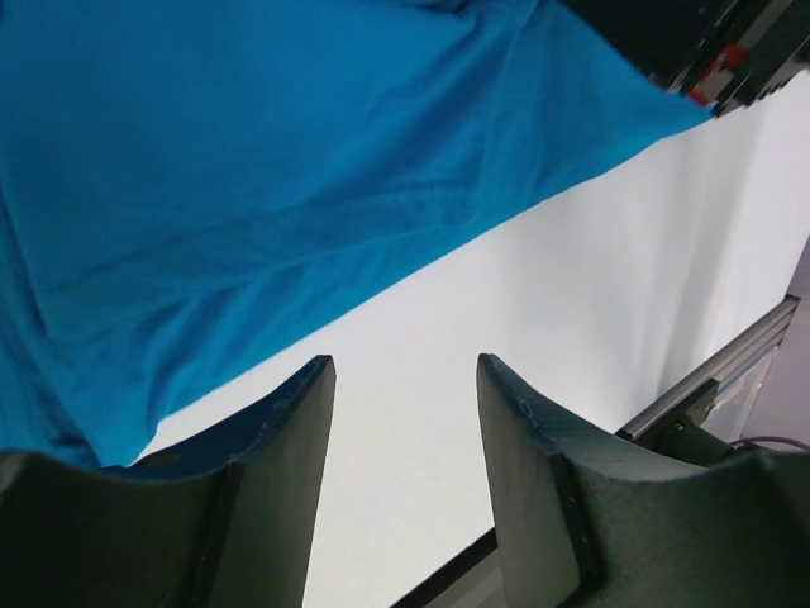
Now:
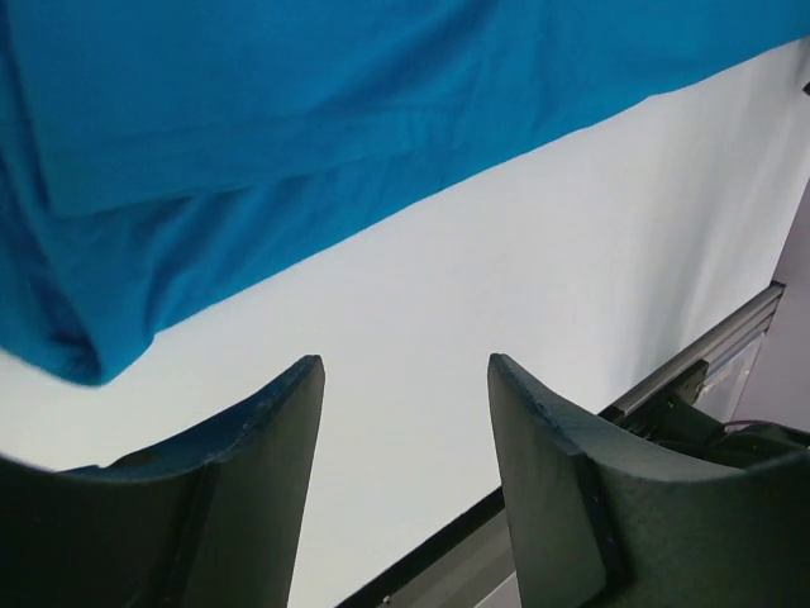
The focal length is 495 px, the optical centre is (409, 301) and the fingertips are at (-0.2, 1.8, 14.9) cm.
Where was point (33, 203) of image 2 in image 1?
[31, 332]
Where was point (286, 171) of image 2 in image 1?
[285, 262]
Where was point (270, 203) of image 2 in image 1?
[269, 290]
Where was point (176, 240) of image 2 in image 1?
[176, 338]
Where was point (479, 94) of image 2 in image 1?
[486, 163]
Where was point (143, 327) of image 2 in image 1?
[145, 422]
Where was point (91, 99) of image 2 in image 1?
[84, 227]
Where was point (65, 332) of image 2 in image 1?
[67, 433]
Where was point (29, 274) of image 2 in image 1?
[31, 383]
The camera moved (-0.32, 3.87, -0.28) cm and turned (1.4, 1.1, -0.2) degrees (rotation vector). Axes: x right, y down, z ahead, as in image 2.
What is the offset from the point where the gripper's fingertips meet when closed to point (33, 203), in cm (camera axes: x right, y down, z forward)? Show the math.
Match in image 1: (31, 332)
Lens distortion: small
Without the rotation = (31, 332) rotated by (-1.4, -1.1, 0.2) degrees = (15, 343)
Shift in y = 343 - 203 = 140 px
Pixels from centre = 343 - 301 = 42 px
Depth = (focal length * move down - pixels from centre * move ahead) / shift = (495 * 3.87 - 42 * (-0.28)) / 140 = (1915.65 - (-11.76)) / 140 = 1927.41 / 140 = 13.8 cm
Right of the camera = (x - centre x) * depth / focal length = (33 - 409) * 13.8 / 495 = -10.5 cm
Down from the camera = (y - centre y) * depth / focal length = (203 - 301) * 13.8 / 495 = -2.7 cm
Offset = (right, down, depth) - fingertips = (-10.5, -2.7, 13.8) - (-0.2, 1.8, 14.9) = (-10.3, -4.5, -1.1) cm
If I closed now, would that point be between the fingertips? no
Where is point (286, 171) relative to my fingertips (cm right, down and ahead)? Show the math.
Match in image 1: (285, 262)
Lens distortion: small
Without the rotation = (285, 262) rotated by (-1.4, -1.1, 0.2) degrees = (275, 274)
Shift in y = 274 - 171 = 103 px
Pixels from centre = 274 - 301 = -27 px
Depth = (focal length * move down - pixels from centre * move ahead) / shift = (495 * 3.87 - (-27) * (-0.28)) / 103 = (1915.65 - 7.56) / 103 = 1908.09 / 103 = 18.5 cm
Right of the camera = (x - centre x) * depth / focal length = (286 - 409) * 18.5 / 495 = -4.6 cm
Down from the camera = (y - centre y) * depth / focal length = (171 - 301) * 18.5 / 495 = -4.9 cm
Offset = (right, down, depth) - fingertips = (-4.6, -4.9, 18.5) - (-0.2, 1.8, 14.9) = (-4.4, -6.7, 3.6) cm
If I closed now, would that point be between the fingertips? no
